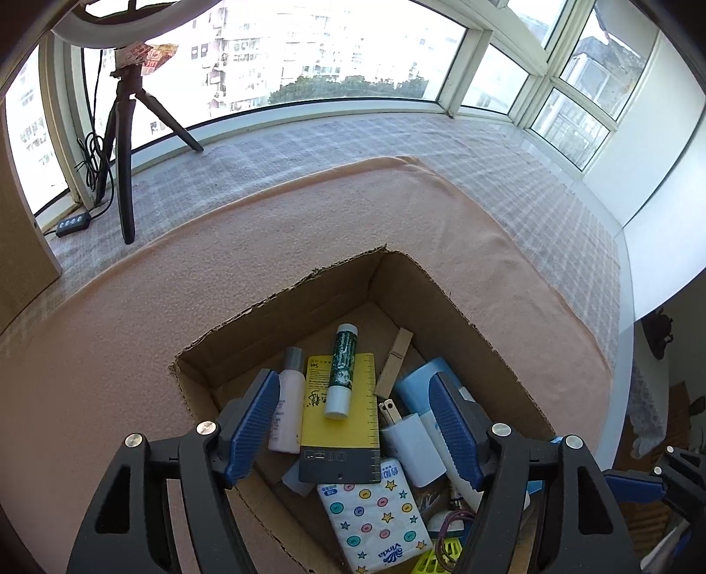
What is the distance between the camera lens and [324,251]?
0.260 m

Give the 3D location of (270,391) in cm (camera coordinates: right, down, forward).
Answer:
(-3.4, 3.7, 10.3)

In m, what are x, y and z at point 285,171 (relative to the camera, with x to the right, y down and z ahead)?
(-0.091, -0.170, 0.322)

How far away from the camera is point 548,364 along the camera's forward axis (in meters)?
0.251

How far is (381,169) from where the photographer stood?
36.3cm

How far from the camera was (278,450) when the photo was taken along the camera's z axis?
0.458 feet

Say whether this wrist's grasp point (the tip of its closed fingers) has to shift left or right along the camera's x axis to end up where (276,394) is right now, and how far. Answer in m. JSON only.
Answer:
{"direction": "left", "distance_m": 0.034}

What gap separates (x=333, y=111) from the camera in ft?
1.457

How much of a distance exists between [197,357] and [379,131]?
0.500 m

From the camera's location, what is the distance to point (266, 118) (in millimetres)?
376

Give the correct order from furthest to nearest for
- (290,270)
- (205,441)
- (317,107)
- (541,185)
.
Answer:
(541,185), (317,107), (290,270), (205,441)

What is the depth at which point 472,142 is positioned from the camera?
0.564 metres

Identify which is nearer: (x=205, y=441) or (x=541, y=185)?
(x=205, y=441)

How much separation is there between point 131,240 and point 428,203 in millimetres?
373

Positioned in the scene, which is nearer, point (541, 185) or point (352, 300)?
point (352, 300)

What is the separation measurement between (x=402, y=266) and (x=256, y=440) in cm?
15.1

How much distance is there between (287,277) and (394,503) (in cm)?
19.6

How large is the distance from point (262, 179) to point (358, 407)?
28.5 cm

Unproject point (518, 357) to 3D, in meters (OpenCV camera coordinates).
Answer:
(0.174, 0.060, 0.246)

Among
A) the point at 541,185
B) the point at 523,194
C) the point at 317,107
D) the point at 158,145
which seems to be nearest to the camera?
the point at 158,145

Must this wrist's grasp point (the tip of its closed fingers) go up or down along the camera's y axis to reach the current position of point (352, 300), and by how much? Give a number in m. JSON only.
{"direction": "up", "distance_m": 0.035}

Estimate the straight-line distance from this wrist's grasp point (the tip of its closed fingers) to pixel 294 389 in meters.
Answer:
0.055

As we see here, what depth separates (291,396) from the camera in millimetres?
160

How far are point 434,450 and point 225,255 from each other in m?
0.237

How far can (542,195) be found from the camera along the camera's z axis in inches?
20.30

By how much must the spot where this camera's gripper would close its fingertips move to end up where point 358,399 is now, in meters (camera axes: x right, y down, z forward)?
(0.003, 0.032, 0.046)

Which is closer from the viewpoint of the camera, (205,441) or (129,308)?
(205,441)
